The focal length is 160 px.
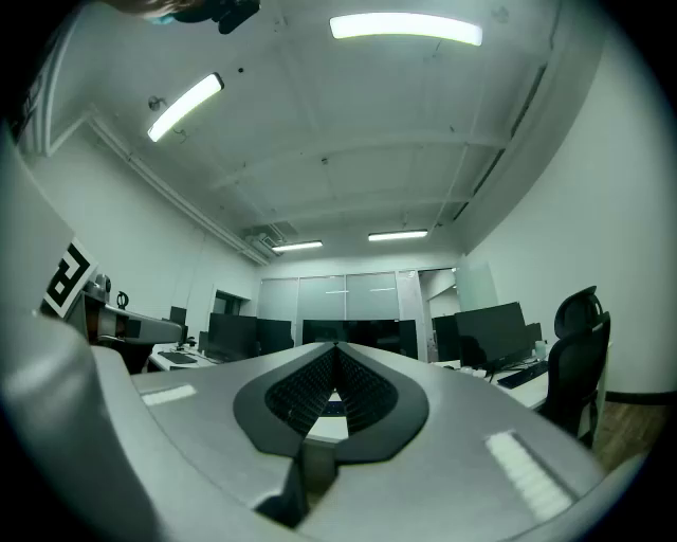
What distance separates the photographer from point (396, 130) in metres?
1.666

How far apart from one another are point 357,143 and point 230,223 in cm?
320.5

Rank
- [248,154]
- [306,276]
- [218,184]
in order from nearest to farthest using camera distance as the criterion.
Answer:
[248,154]
[218,184]
[306,276]

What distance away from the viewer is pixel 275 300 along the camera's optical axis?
3.756 metres

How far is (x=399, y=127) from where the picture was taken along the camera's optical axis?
162.9 cm

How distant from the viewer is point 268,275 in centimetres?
404.3

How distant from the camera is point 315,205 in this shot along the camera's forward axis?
3185mm

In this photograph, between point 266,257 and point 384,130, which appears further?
point 266,257

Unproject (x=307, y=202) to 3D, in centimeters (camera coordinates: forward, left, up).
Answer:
(312.5, 68.5, 129.1)

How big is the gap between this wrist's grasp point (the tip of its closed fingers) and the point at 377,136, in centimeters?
233.7

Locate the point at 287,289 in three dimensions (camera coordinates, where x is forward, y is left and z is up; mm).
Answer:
(3801, 1318, -601)

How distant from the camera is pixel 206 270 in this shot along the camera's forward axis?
106.30 inches

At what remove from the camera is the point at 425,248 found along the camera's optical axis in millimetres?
3497

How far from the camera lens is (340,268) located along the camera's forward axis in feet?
12.263

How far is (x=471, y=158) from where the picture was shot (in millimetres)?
1896

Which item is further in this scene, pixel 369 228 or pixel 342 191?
pixel 369 228

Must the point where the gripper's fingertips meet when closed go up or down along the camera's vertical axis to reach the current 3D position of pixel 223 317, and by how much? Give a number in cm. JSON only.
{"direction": "down", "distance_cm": 37.6}

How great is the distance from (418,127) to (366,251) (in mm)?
2665

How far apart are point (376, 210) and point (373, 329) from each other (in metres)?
3.033

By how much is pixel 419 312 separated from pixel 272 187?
379.1 centimetres

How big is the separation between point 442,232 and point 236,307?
221.73 inches

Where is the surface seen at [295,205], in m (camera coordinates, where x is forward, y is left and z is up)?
(3.201, 0.952, 1.261)

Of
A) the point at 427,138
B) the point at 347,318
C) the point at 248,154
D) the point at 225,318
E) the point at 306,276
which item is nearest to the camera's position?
the point at 225,318

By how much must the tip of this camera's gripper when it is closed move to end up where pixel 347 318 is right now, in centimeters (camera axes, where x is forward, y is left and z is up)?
(316.5, -15.5, -106.8)

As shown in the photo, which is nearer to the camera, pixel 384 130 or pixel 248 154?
pixel 384 130

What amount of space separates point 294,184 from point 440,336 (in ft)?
9.961

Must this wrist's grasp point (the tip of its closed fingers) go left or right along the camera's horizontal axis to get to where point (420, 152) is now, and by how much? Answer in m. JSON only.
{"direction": "right", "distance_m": 1.248}
